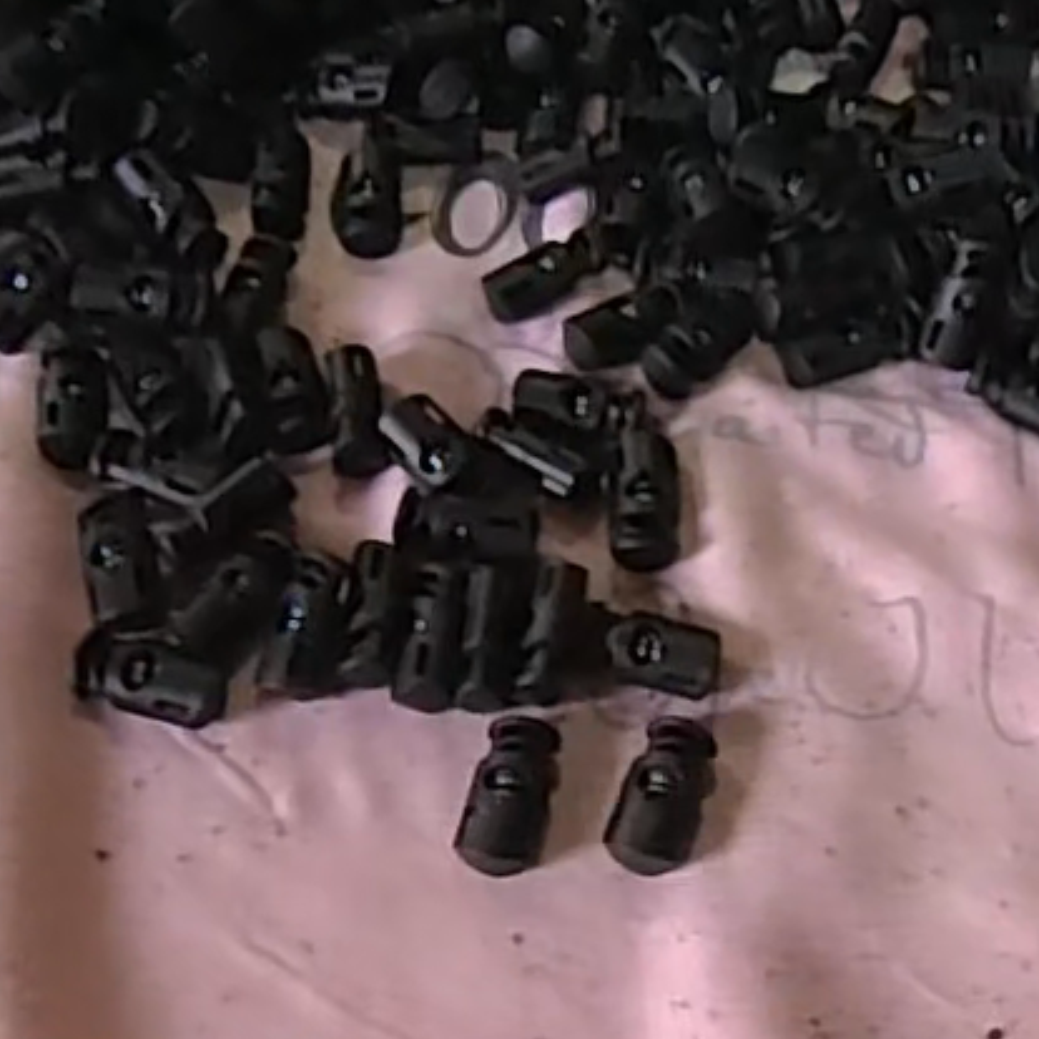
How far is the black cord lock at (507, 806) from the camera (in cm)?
26.6
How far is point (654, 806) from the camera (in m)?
0.26
